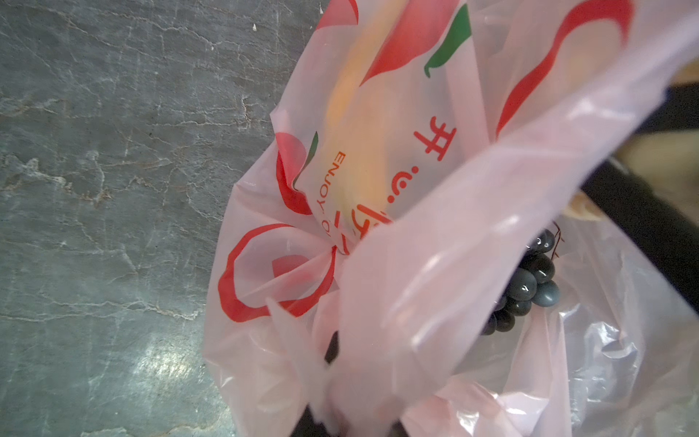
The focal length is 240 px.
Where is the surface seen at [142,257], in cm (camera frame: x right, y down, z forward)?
(-11.9, 2.6, 14.1)

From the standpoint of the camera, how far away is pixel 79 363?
0.421 ft

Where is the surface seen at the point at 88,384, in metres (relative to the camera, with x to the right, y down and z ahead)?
(-0.137, 0.087, 0.129)

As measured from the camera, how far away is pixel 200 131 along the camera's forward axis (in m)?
0.16

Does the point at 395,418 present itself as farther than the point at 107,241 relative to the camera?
No

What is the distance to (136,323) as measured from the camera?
13.7 centimetres

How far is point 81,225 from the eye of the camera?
0.13 m

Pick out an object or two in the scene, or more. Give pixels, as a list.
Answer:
- yellow banana (355,125)

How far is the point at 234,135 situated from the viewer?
16.2 centimetres

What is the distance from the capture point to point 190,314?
0.479 ft

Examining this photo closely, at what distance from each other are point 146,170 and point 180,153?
20 mm

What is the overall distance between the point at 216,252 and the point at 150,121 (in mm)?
84

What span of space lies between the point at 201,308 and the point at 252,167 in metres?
0.09

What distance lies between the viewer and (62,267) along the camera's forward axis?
0.13 meters

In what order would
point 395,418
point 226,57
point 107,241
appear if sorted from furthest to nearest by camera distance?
1. point 226,57
2. point 107,241
3. point 395,418

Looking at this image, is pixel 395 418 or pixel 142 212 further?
pixel 142 212

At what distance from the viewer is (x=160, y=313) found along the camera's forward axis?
14.1 cm

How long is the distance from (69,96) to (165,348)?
14.3 cm
